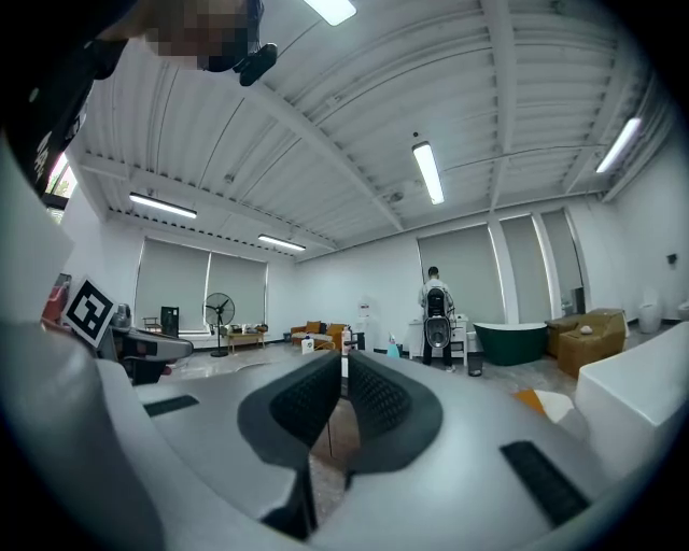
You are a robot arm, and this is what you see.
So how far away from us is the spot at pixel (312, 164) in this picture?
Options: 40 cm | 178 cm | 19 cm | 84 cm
178 cm
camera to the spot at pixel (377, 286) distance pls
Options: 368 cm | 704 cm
368 cm
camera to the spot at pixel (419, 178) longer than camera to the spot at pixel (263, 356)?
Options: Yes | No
No
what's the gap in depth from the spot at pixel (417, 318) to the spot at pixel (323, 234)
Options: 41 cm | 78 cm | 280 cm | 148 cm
78 cm
